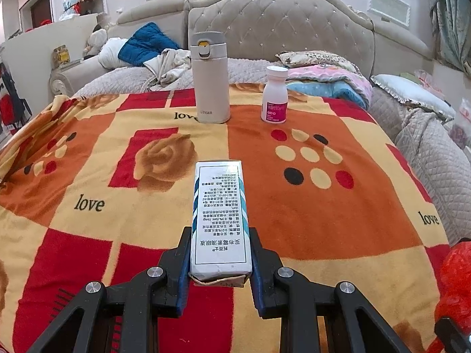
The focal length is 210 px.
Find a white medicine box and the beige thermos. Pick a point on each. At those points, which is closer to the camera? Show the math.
White medicine box: pixel (220, 213), depth ≈ 10.6 cm
Beige thermos: pixel (209, 77), depth ≈ 32.1 cm
Depths: 10.6 < 32.1
Answer: white medicine box
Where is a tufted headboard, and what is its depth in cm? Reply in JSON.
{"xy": [283, 29], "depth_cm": 110.2}
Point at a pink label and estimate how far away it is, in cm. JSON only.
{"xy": [275, 112], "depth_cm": 36.1}
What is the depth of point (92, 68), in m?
1.306
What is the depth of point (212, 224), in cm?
10.3
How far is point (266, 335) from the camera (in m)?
0.136
